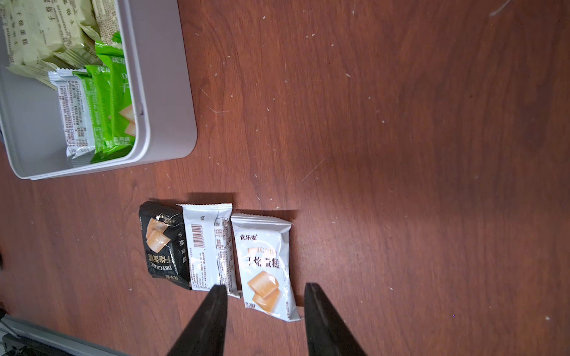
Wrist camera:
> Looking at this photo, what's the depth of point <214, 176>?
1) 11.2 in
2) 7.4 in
2
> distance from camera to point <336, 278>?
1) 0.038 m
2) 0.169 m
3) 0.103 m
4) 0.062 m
2
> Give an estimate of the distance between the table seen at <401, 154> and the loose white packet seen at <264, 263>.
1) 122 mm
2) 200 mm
1
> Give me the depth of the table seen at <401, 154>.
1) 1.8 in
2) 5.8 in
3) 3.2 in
2
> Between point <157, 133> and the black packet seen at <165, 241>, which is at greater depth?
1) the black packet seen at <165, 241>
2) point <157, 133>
1
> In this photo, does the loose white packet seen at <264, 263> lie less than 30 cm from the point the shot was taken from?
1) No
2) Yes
2
